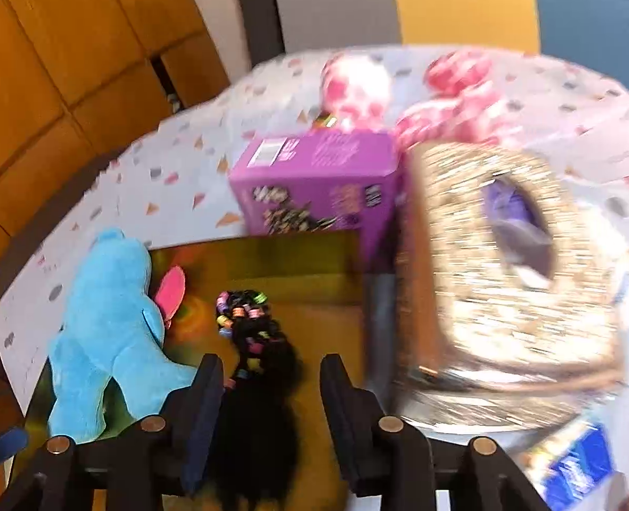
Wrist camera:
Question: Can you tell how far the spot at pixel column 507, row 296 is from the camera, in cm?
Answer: 12.0 centimeters from the camera.

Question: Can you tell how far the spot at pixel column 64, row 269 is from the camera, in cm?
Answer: 39.8 centimeters from the camera.

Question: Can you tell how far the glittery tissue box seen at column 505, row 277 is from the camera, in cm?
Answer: 12.5 centimeters from the camera.

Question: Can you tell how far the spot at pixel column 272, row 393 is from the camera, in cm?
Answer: 20.7 centimeters from the camera.

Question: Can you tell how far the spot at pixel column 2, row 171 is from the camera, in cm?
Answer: 55.8 centimeters from the camera.

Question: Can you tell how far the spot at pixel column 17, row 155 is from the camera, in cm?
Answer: 59.3 centimeters from the camera.

